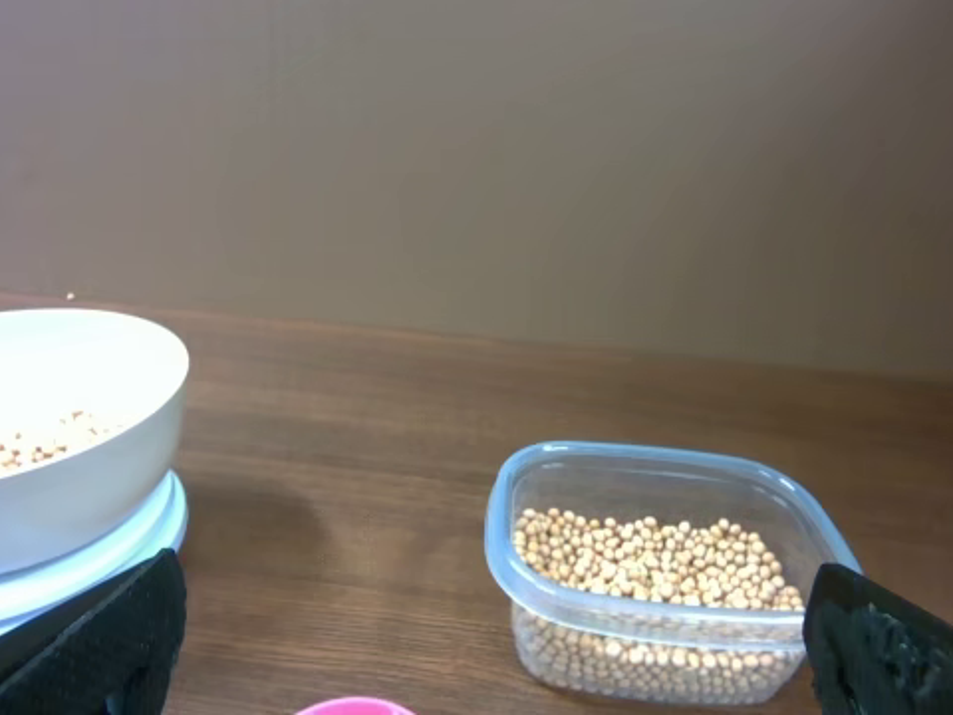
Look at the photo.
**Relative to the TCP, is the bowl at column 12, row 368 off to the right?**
no

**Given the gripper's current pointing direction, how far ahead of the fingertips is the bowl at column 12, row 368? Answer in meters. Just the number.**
0.246

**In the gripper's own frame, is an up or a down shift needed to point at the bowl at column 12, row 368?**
down

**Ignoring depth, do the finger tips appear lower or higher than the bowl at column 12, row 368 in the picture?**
lower

